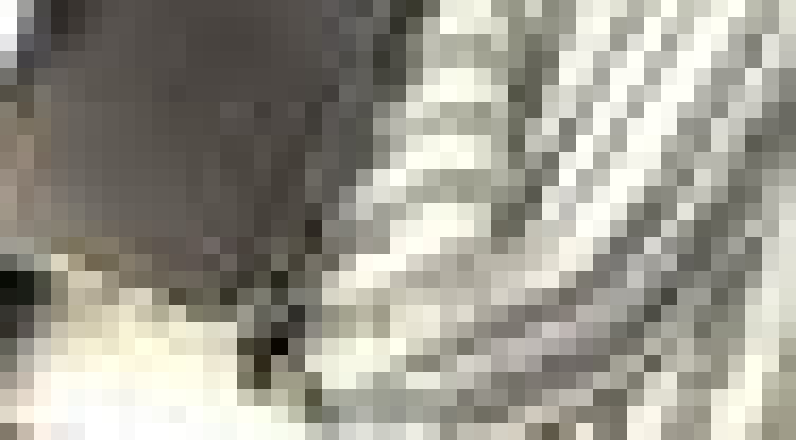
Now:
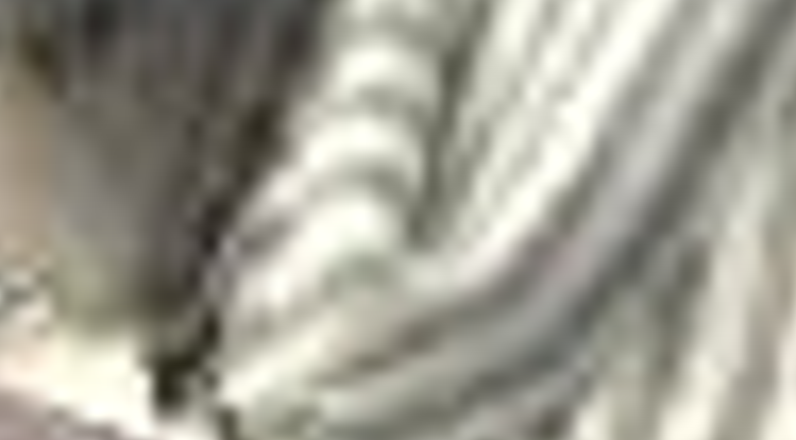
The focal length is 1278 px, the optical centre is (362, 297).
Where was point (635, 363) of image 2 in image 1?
[692, 351]
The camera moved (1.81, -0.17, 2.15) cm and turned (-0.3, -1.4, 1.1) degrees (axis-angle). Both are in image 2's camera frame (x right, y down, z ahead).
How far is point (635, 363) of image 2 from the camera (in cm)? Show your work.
In image 1: (692, 351)
Lens distortion: small
With the camera's turn undone = (692, 351) rotated by (0.3, 1.4, -1.1) degrees = (726, 338)
Shift in x = 726 − 635 = 91 px
Pixels from centre = 726 − 362 = 364 px
Depth = (focal length × move right − pixels from centre × move ahead) / shift = (1278 × 1.81 − 364 × 2.15) / 91 = (2313.18 − 782.6) / 91 = 1530.58 / 91 = 16.8 cm
